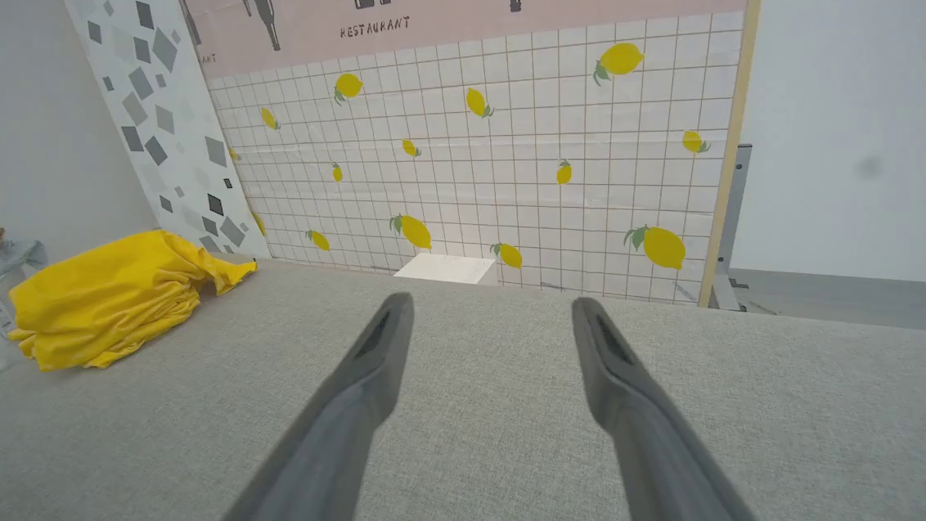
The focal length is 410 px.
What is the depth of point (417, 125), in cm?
89.0
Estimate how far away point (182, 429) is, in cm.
28.0
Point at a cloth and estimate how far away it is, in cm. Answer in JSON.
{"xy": [112, 296], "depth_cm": 36.8}
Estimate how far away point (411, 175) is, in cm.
95.7
